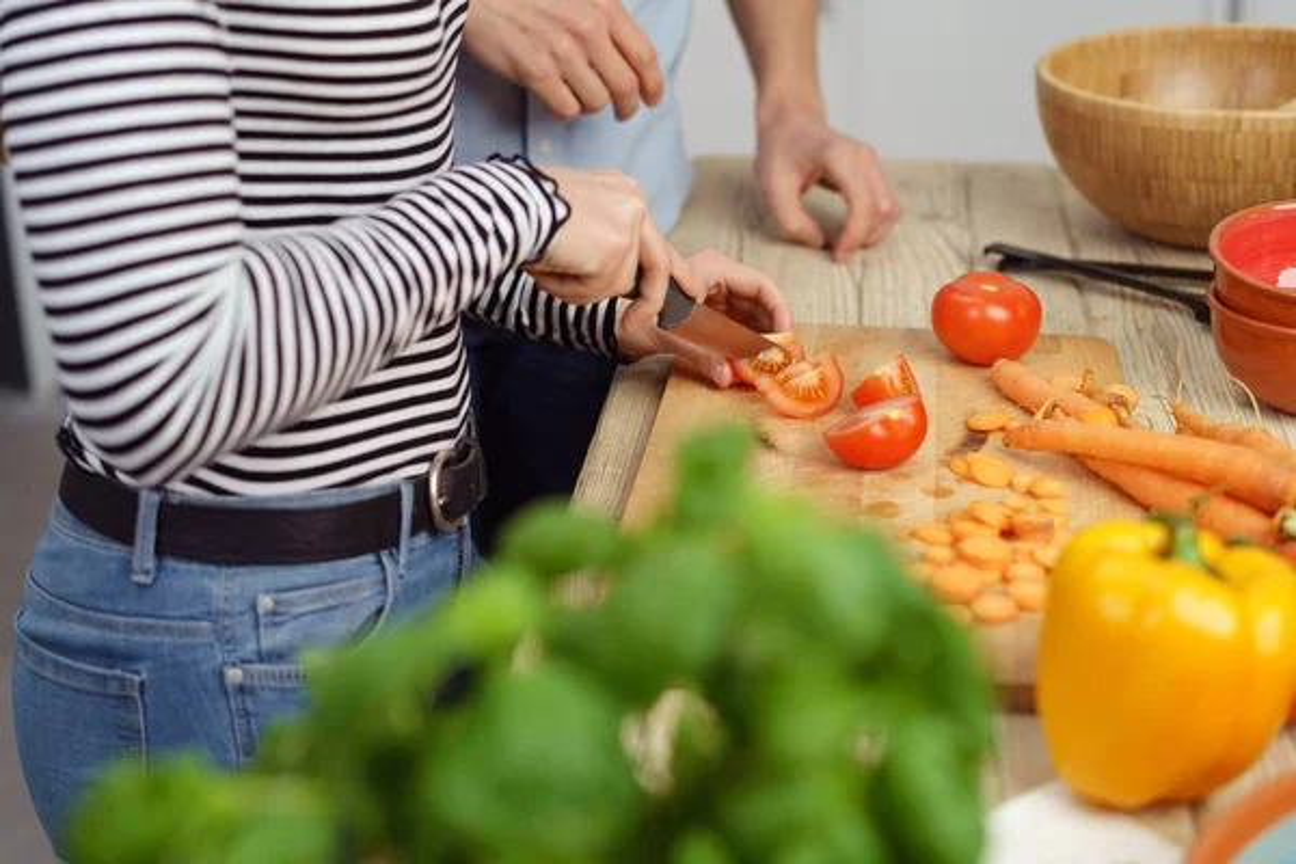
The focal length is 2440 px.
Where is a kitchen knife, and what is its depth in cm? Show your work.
Pixel: (705, 325)
Edges: (631, 288), (759, 353)
Apparent size = √((759 - 631)² + (353 - 288)²) = 144 px
Physical size ≈ 9.6 cm
Depth = focal length · physical size / apparent size = 2440 · 9.6 / 144 = 162.7 cm
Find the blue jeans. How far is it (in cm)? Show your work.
Pixel: (186, 644)
Edges: (14, 705), (471, 545)
Apparent size = √((471 - 14)² + (705 - 545)²) = 484 px
Physical size ≈ 28.9 cm
Depth = focal length · physical size / apparent size = 2440 · 28.9 / 484 = 145.7 cm
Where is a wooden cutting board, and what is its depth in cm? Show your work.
Pixel: (908, 480)
Edges: (662, 411), (1141, 510)
Apparent size = √((1141 - 662)² + (510 - 411)²) = 489 px
Physical size ≈ 31.2 cm
Depth = focal length · physical size / apparent size = 2440 · 31.2 / 489 = 155.7 cm
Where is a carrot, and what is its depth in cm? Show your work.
Pixel: (1184, 500)
Edges: (1085, 461), (1277, 534)
Apparent size = √((1277 - 1085)² + (534 - 461)²) = 205 px
Physical size ≈ 12.2 cm
Depth = focal length · physical size / apparent size = 2440 · 12.2 / 205 = 145.2 cm
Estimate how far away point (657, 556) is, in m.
0.940
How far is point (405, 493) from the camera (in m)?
1.466
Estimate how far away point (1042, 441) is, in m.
1.512
